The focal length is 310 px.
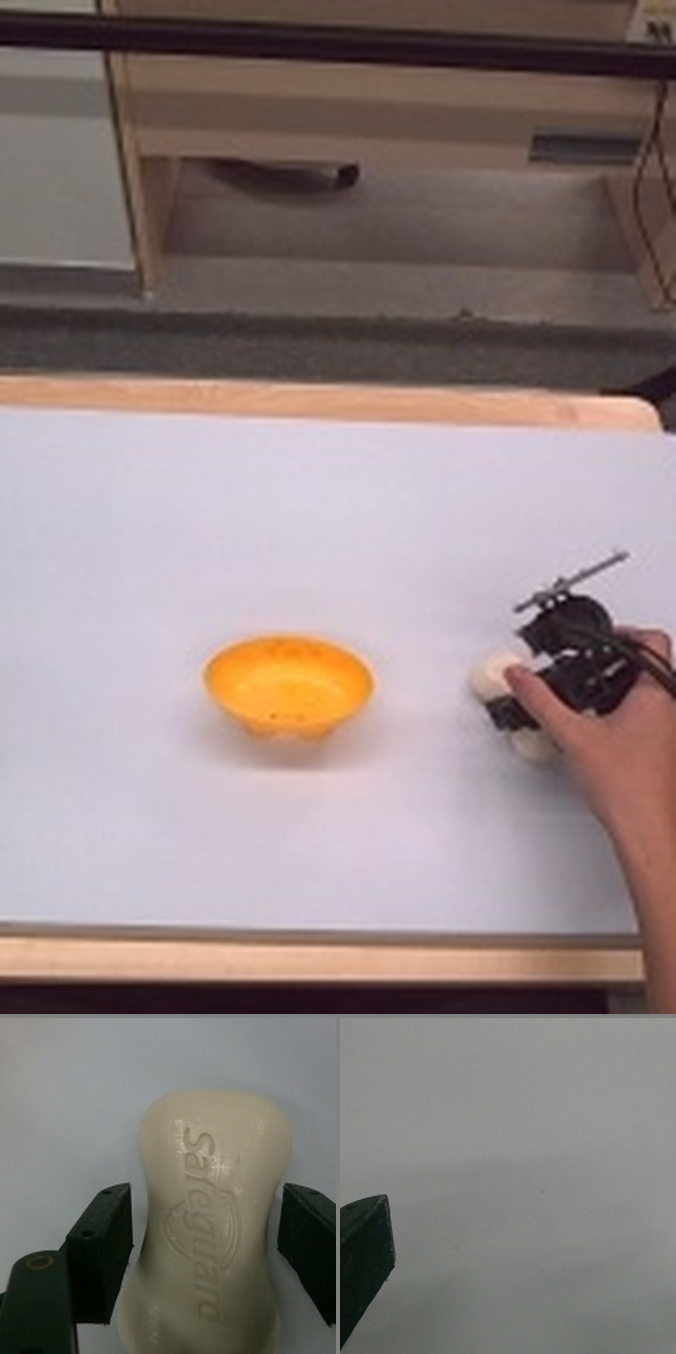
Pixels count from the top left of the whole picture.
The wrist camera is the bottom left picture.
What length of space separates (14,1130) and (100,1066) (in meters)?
0.047

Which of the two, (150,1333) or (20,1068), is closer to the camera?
(150,1333)

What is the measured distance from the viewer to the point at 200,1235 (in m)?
0.077

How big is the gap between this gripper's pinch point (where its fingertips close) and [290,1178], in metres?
0.037

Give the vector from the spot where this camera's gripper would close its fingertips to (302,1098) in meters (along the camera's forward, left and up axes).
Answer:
(0.010, -0.041, 0.042)

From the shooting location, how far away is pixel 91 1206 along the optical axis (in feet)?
0.274

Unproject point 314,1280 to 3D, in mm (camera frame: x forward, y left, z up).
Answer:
(76, -38, -24)

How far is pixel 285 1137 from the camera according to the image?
8.4 centimetres

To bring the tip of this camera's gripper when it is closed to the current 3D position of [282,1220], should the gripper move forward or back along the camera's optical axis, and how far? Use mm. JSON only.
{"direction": "back", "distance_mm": 20}

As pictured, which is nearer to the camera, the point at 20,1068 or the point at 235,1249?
the point at 235,1249

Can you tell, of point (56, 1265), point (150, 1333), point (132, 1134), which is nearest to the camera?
point (56, 1265)

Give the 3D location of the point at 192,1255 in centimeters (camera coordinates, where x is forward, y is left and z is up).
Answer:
(7.7, -0.6, -1.8)

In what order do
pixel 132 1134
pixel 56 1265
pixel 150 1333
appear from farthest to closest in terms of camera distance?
1. pixel 132 1134
2. pixel 150 1333
3. pixel 56 1265

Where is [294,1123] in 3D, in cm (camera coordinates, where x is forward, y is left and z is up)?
(12.1, -5.1, 2.5)

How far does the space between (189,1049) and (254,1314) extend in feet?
0.350

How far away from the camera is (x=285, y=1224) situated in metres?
0.090

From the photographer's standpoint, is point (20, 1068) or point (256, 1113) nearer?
point (256, 1113)

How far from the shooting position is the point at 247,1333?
0.076m

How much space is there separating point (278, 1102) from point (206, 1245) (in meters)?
0.076

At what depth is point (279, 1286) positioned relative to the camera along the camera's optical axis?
114 millimetres

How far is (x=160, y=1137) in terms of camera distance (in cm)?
8.3

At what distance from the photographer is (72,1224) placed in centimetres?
12.7

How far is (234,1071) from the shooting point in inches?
4.98

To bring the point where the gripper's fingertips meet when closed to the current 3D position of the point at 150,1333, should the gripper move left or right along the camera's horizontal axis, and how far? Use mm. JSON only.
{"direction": "left", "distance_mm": 19}

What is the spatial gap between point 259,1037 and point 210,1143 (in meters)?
0.075

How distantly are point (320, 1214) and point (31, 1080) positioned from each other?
0.129 meters

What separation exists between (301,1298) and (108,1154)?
0.313 ft
